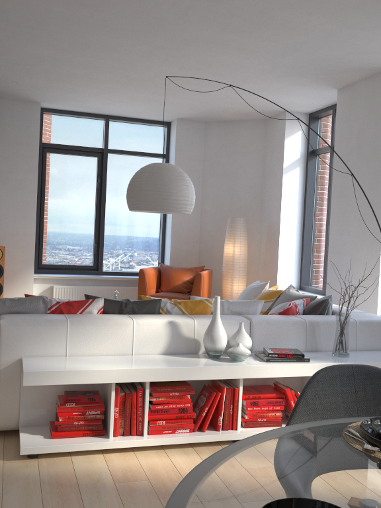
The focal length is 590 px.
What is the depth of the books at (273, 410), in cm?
383.1
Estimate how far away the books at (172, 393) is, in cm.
363.0
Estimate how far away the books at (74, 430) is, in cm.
350.1
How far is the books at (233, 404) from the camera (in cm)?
374.0
